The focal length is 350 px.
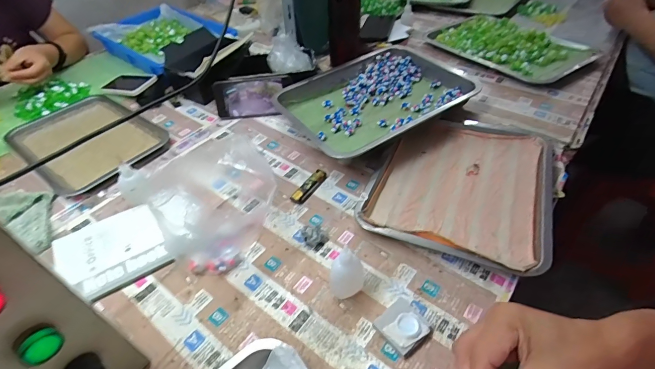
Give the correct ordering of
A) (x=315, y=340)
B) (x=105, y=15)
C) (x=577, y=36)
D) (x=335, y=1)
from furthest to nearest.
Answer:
(x=105, y=15), (x=577, y=36), (x=335, y=1), (x=315, y=340)

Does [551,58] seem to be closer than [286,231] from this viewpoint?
No

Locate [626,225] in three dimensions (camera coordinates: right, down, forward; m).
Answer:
(1.070, 0.147, 1.245)

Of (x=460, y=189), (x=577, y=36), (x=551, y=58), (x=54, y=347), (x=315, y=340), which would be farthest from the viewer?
(x=577, y=36)

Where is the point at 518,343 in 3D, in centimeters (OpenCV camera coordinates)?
(14.8, 12.3, 26.9)

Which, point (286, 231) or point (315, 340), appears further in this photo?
point (286, 231)

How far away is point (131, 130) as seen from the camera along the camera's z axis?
2.232ft

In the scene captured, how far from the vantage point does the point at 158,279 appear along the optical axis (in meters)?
0.470

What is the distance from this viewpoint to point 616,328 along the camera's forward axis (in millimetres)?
274

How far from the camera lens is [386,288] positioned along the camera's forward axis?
447mm

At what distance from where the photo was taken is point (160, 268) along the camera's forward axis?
481 mm

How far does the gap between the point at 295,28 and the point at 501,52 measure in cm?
43.8

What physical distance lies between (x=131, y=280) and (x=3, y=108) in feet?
2.004

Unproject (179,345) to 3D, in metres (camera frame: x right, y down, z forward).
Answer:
(-0.173, 0.188, 0.407)

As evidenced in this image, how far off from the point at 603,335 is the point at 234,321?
1.196 feet

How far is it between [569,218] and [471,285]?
762mm

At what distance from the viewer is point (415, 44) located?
2.671ft

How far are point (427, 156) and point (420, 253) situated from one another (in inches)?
7.93

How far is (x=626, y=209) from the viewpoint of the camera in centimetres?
120.6

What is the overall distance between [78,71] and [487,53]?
100.7 cm

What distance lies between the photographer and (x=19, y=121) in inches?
29.26

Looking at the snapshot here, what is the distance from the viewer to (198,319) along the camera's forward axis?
42.9 cm

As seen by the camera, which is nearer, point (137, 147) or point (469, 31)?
point (137, 147)
